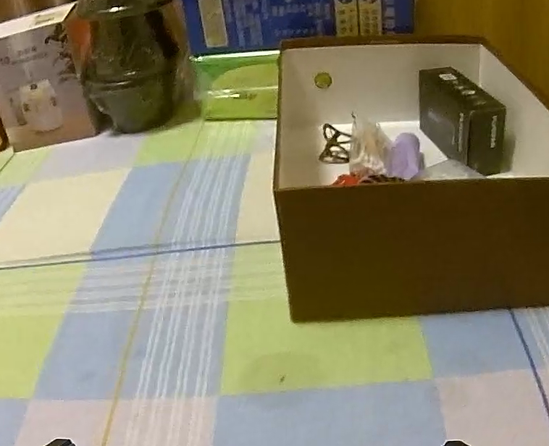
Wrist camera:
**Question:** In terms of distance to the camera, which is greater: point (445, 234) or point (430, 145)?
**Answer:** It's point (430, 145).

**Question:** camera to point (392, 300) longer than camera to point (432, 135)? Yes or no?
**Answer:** no

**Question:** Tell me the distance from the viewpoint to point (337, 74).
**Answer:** About 631 mm.

